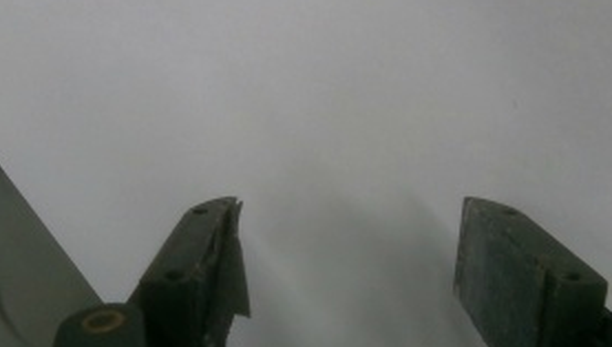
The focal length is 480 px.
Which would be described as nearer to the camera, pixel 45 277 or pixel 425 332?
pixel 425 332

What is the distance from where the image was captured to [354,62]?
13.0 centimetres

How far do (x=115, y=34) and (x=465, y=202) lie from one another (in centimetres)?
10.8

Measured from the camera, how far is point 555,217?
122 millimetres

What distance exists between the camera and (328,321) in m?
0.131

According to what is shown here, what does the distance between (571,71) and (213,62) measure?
0.310 feet

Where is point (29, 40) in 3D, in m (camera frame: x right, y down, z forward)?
(-0.082, -0.039, 0.143)

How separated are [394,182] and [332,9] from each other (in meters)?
0.050

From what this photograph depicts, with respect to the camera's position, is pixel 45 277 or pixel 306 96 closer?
pixel 306 96

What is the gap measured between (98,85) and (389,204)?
90 mm

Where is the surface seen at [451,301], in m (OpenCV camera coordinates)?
(0.038, 0.033, 0.123)

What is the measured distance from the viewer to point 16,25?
0.144 meters

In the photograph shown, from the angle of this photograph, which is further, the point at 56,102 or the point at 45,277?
the point at 45,277

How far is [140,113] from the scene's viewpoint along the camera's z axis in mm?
139

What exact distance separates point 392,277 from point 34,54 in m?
0.122

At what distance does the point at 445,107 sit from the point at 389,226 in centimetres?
3.5

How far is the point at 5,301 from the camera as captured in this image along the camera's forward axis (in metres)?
0.197

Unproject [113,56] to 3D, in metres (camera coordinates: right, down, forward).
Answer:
(-0.055, -0.034, 0.140)

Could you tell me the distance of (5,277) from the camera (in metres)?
0.199

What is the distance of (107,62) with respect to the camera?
0.140 m

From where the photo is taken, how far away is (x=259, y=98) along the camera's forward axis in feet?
0.441
